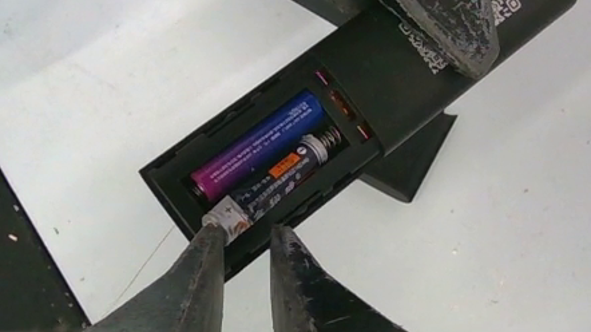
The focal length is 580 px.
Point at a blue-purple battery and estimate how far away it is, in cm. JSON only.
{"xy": [264, 134], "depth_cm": 16.6}
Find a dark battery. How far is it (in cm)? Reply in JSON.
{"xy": [284, 174], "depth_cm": 16.6}
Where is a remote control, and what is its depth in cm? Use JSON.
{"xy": [405, 91], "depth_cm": 17.1}
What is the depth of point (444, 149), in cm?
32.9
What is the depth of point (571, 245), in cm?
30.7
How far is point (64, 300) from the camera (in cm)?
30.5
